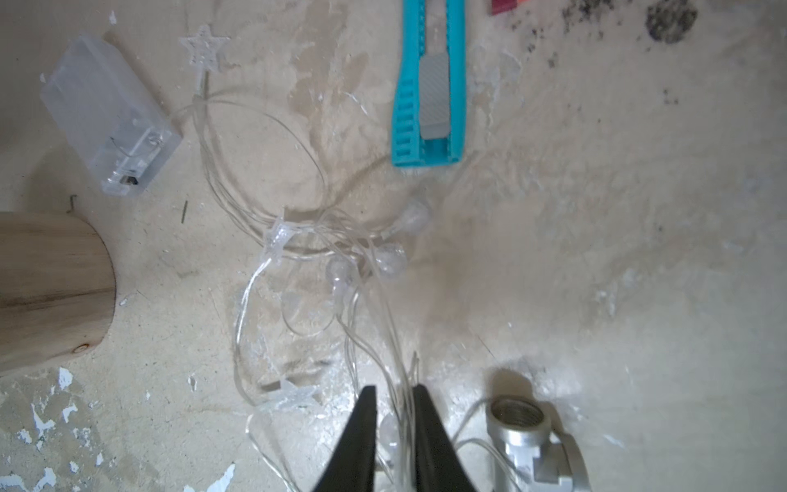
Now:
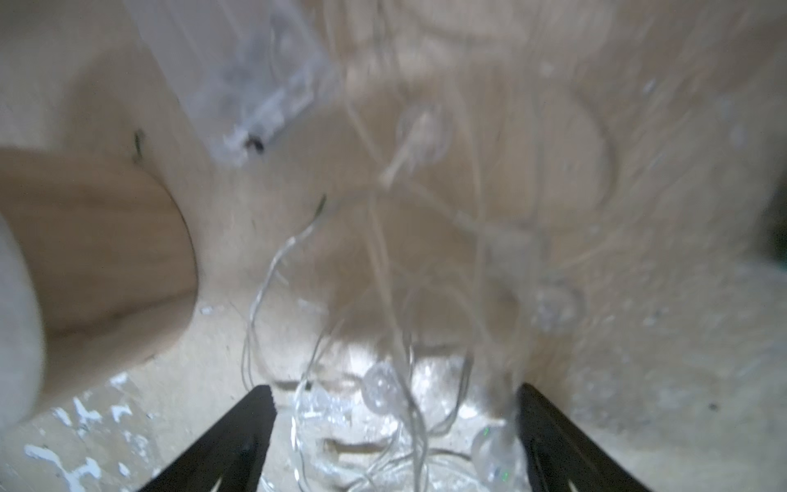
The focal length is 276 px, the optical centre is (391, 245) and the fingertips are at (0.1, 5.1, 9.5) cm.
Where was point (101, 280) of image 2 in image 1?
[36, 275]
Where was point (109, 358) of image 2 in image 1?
[45, 330]
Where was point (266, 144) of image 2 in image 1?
[138, 178]
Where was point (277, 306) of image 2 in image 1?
[165, 282]
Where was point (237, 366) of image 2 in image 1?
[147, 337]
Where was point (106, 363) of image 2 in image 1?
[43, 330]
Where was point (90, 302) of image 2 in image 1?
[29, 286]
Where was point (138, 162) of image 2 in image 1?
[70, 212]
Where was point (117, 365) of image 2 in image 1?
[52, 337]
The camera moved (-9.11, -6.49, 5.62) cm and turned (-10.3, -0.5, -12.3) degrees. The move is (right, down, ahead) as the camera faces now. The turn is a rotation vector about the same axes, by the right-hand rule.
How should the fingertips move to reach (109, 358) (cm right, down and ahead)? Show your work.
Same point in image 1: (45, 330)
Lens distortion: small
With the camera's turn undone = (45, 330) rotated by (10.3, 0.5, 12.3) degrees = (51, 205)
Parallax in y = 205 − 358 = -153 px
Pixels from centre = 205 − 245 = -40 px
Depth = (focal length × move down − pixels from centre × move ahead) ÷ parallax = (276 × (-6.49) − (-40) × 5.62) ÷ (-153) = (-1791.24 − (-224.8)) ÷ (-153) = -1566.44 ÷ (-153) = 10.2 cm
Right of the camera ≈ -10.5 cm
Down from the camera ≈ 3.9 cm
From the fingertips = (right, down, depth) − fingertips = (-10.5, 3.9, 10.2) − (0.1, 5.1, 9.5) = (-10.6, -1.2, 0.7) cm
Between the fingers? no
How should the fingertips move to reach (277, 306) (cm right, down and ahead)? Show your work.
Same point in image 1: (165, 282)
Lens distortion: small
With the camera's turn undone = (165, 282) rotated by (10.3, 0.5, 12.3) degrees = (170, 184)
Parallax in y = 184 − 306 = -122 px
Pixels from centre = 184 − 245 = -61 px
Depth = (focal length × move down − pixels from centre × move ahead) ÷ parallax = (276 × (-6.49) − (-61) × 5.62) ÷ (-122) = (-1791.24 − (-342.82)) ÷ (-122) = -1448.42 ÷ (-122) = 11.9 cm
Right of the camera ≈ -4.9 cm
Down from the camera ≈ 2.4 cm
From the fingertips = (right, down, depth) − fingertips = (-4.9, 2.4, 11.9) − (0.1, 5.1, 9.5) = (-5.0, -2.7, 2.4) cm
Between the fingers? no
